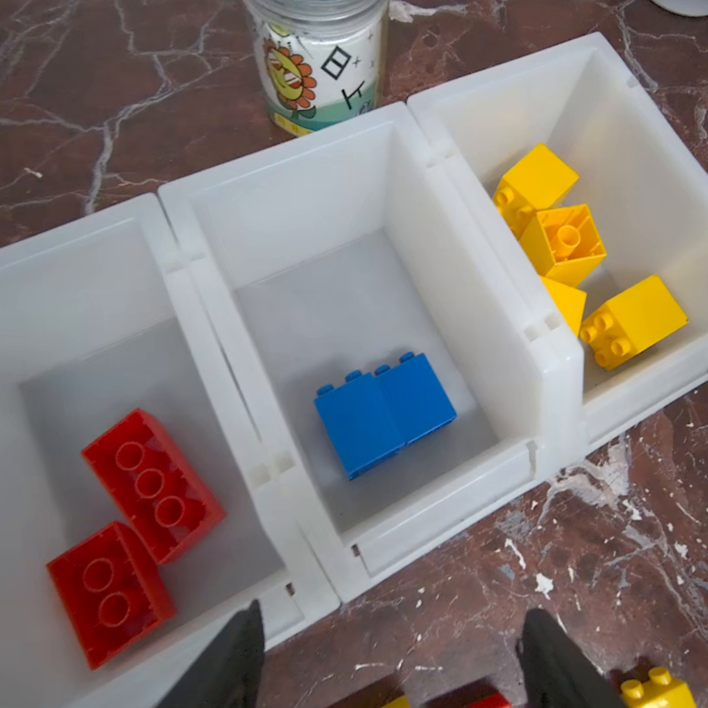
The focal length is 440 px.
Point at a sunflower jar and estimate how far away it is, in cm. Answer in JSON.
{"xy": [319, 41], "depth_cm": 23.3}
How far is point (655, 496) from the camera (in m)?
0.251
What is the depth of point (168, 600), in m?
0.202
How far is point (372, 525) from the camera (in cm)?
19.2
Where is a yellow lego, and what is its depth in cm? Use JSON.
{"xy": [642, 316], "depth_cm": 24.2}
